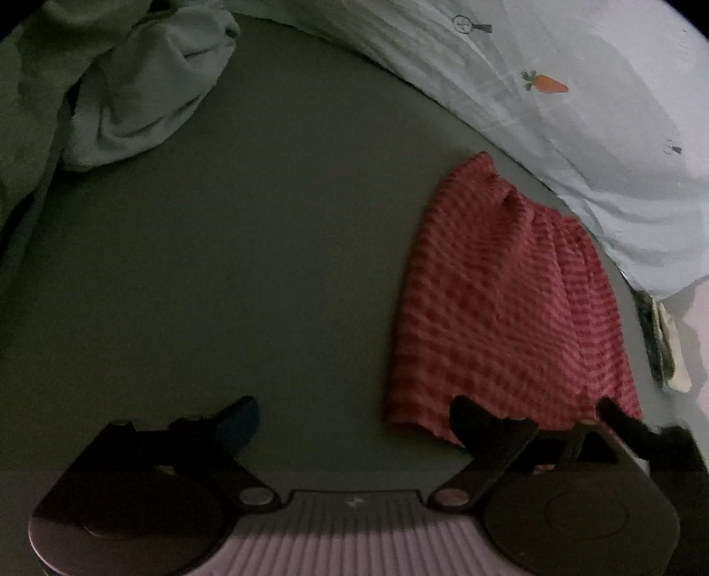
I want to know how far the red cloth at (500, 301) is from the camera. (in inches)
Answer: about 10.9 in
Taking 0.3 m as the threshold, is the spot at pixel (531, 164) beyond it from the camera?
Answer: yes
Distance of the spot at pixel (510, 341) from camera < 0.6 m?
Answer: yes
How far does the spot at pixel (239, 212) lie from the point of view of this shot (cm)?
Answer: about 17.7 cm
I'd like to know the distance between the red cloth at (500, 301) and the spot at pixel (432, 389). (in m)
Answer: about 0.126 m
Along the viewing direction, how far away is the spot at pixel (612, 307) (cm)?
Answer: about 43.5 cm
